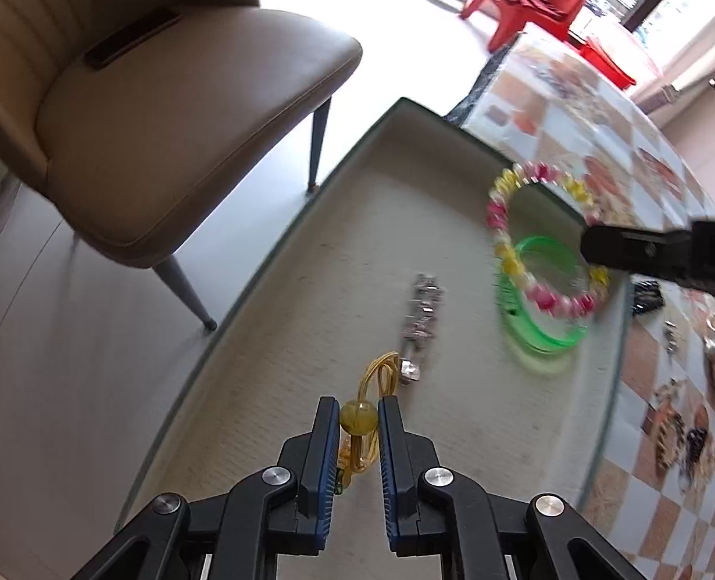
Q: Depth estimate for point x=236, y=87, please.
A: Somewhere near 38.1 centimetres.
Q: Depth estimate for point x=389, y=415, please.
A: Somewhere near 10.2 centimetres.
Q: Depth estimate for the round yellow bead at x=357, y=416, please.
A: Somewhere near 11.9 centimetres.
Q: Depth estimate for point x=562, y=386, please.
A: Somewhere near 20.1 centimetres.
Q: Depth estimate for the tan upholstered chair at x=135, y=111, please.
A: Somewhere near 34.1 centimetres.
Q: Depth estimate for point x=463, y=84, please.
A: Somewhere near 116.6 centimetres.
